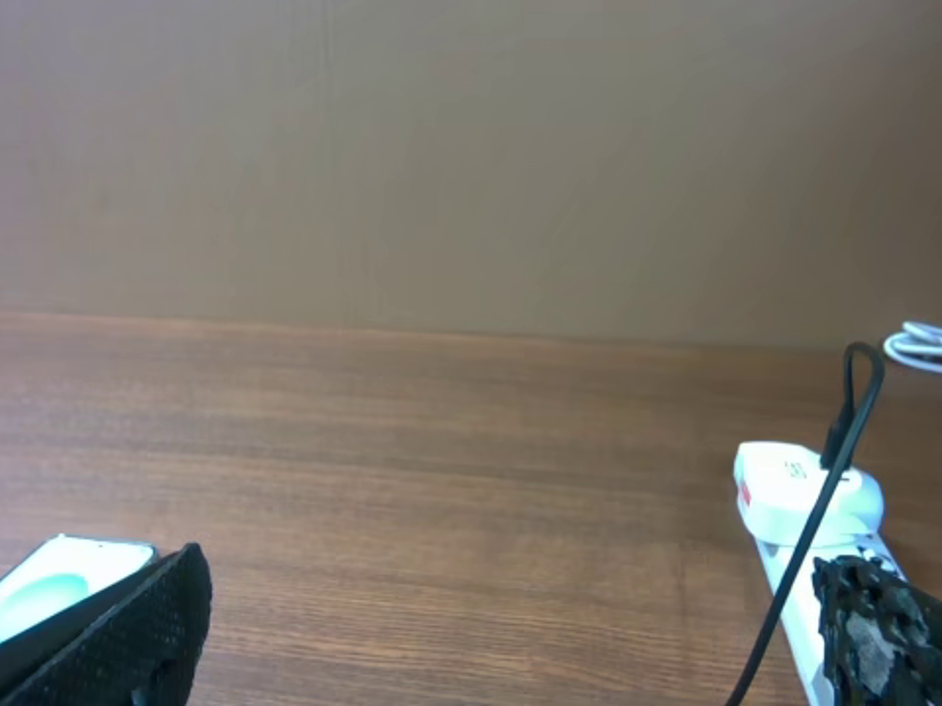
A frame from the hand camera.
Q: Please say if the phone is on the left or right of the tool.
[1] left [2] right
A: 1
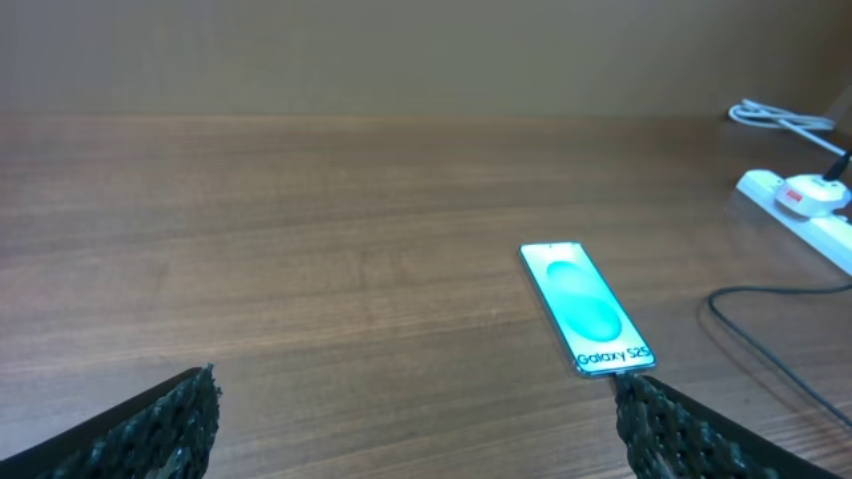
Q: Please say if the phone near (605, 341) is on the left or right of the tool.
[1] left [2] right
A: 2
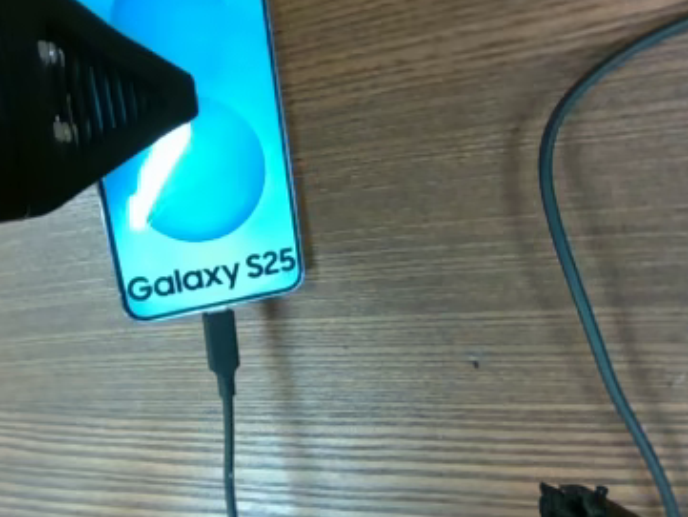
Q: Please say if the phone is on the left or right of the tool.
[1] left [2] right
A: 1
